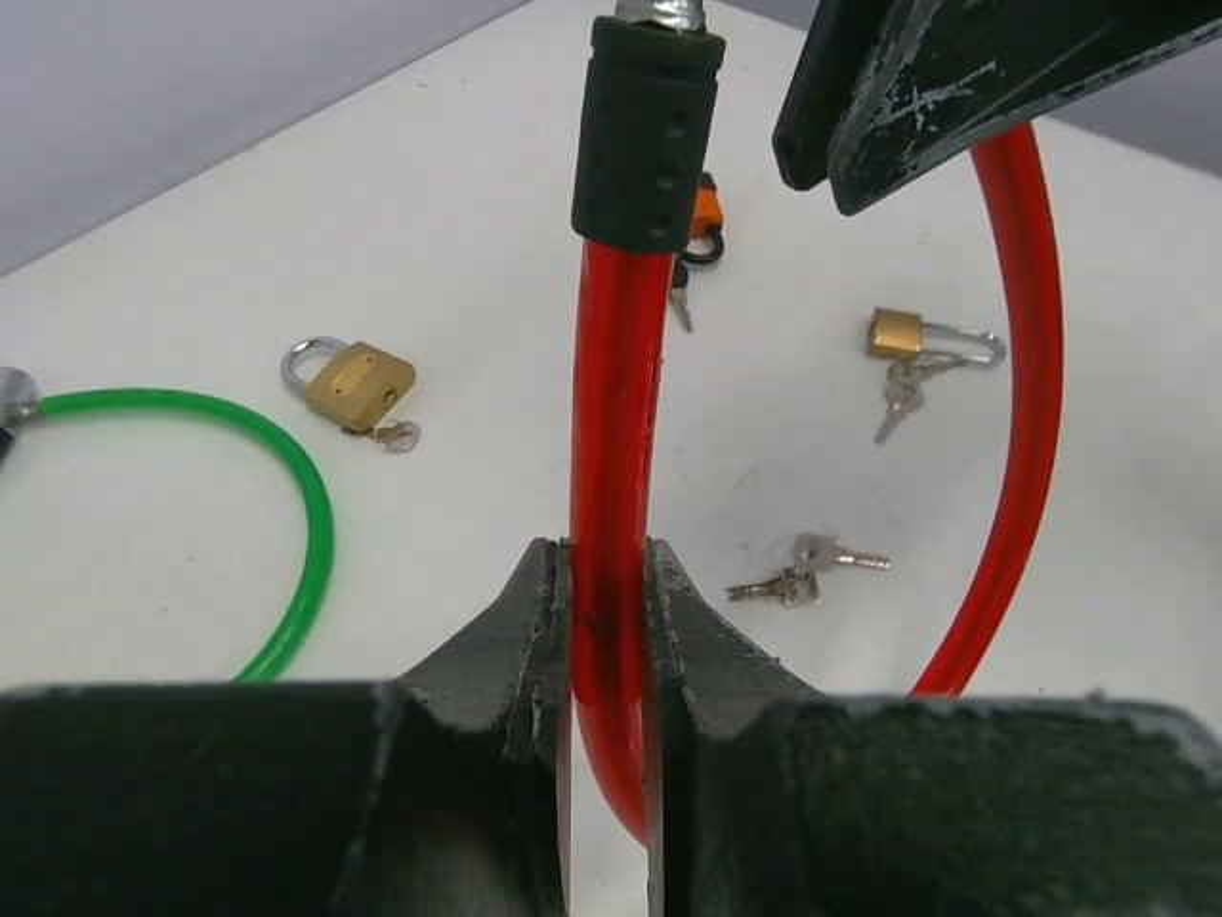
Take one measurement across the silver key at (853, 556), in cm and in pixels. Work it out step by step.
Actual size ≈ 4.1 cm
Endpoints: (797, 556), (886, 556)
Size in the image = 886 − 797 = 89 px
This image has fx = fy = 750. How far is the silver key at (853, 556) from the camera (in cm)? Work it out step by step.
Depth = focal length × actual size ÷ size in the image = 750 × 4.1 ÷ 89 = 34.6 cm
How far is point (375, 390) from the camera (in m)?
0.399
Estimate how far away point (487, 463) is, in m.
0.388
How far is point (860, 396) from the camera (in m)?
0.403
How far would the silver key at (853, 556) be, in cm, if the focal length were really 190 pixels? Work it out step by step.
Depth = focal length × actual size ÷ size in the image = 190 × 4.1 ÷ 89 = 8.8 cm
